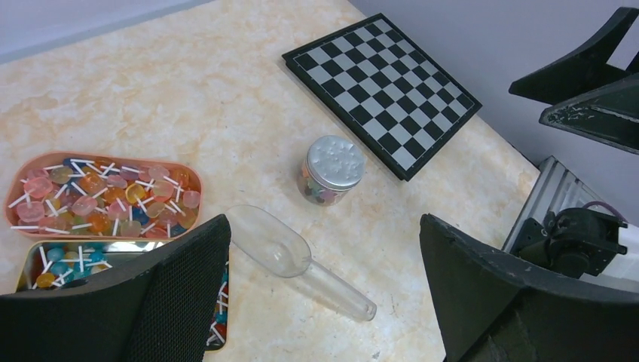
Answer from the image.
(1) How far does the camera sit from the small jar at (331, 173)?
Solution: 44.1 cm
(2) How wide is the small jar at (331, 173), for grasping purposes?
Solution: 10.3 cm
